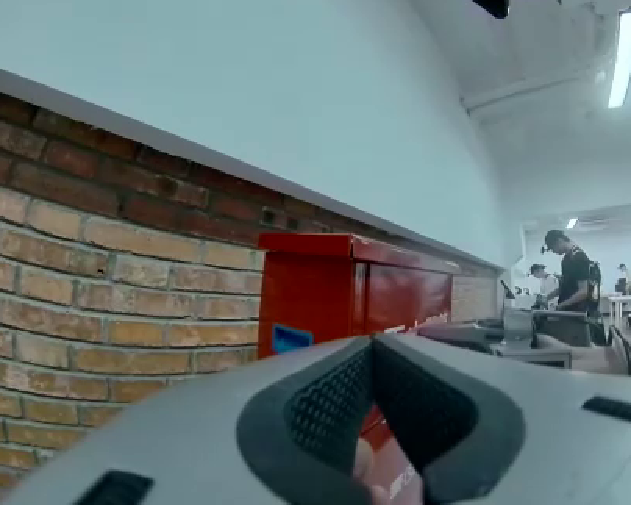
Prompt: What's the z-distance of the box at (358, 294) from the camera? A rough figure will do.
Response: approx. 0.24 m

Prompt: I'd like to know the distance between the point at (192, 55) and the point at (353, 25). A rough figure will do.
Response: approx. 0.64 m

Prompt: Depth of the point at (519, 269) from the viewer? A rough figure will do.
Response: approx. 2.80 m

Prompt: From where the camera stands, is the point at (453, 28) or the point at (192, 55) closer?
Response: the point at (192, 55)

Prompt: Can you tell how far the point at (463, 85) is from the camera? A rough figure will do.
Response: approx. 1.52 m

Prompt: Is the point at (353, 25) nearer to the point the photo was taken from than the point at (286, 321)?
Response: nope

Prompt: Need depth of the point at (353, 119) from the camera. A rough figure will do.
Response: approx. 0.62 m

